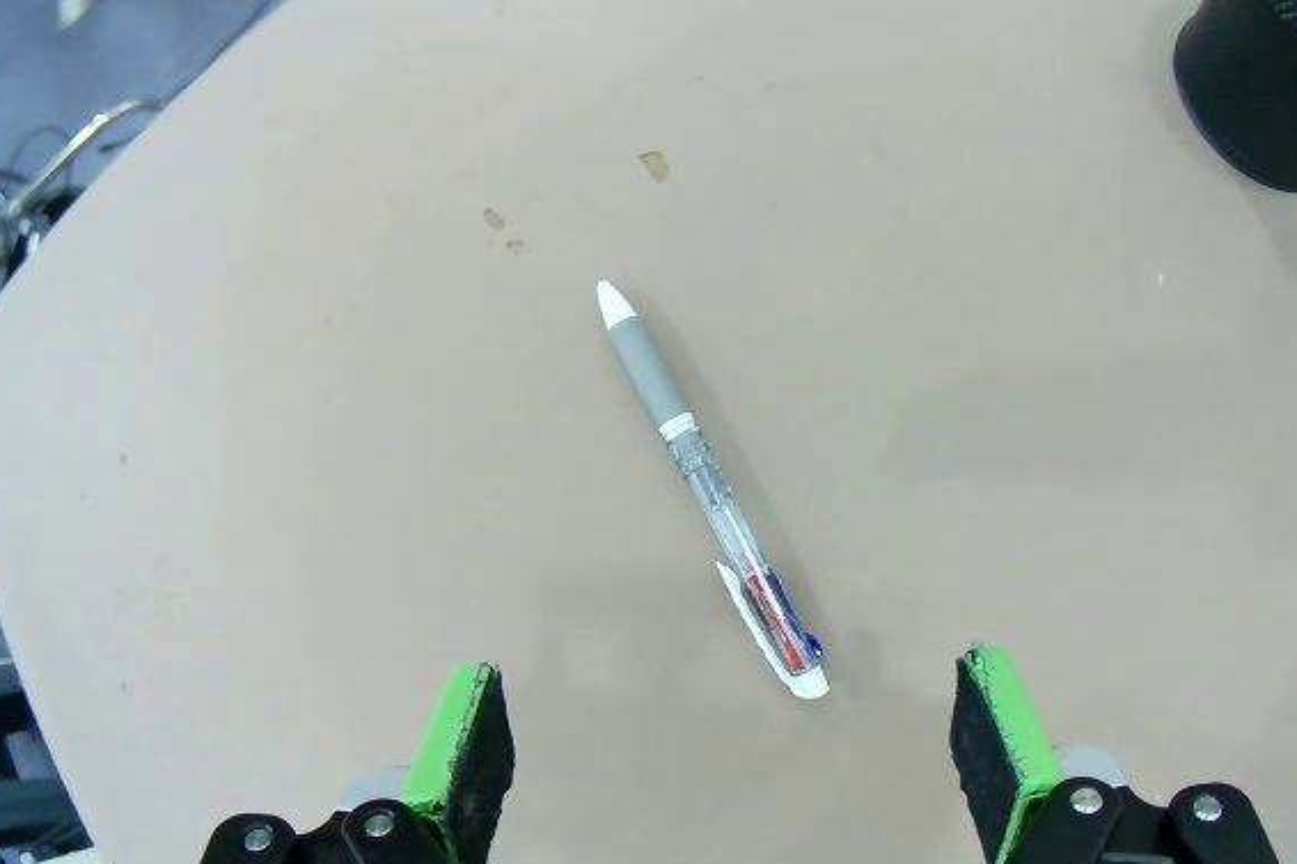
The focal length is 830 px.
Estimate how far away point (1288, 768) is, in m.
0.212
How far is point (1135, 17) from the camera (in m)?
0.247
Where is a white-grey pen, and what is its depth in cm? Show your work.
Position in the image: (700, 491)
Endpoints: (595, 291), (817, 698)
Apparent size = √((817 − 595)² + (698 − 291)²) = 464 px
Physical size ≈ 13.9 cm
Depth = focal length × physical size / apparent size = 830 × 13.9 / 464 = 24.9 cm
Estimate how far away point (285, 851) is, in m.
0.086
